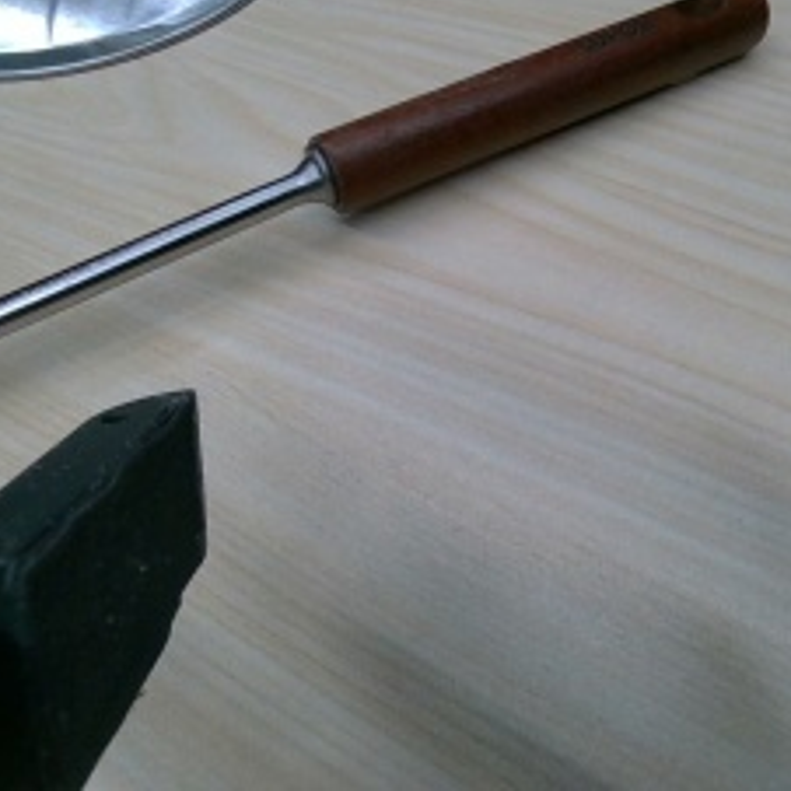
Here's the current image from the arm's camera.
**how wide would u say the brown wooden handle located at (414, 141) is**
~1.7 cm

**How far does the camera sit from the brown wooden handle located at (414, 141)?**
~16.5 cm

